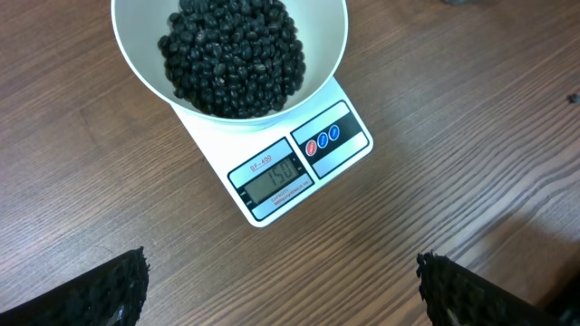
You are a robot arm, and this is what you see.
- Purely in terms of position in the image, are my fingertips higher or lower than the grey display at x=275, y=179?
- In the image, the fingertips appear lower than the grey display at x=275, y=179.
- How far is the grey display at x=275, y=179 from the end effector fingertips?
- 19.0 cm, roughly.
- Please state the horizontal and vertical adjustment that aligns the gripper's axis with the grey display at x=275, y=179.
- Shift 1.4 cm to the left and 6.6 cm down.
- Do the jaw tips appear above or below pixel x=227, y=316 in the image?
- In the image, the jaw tips are above pixel x=227, y=316.
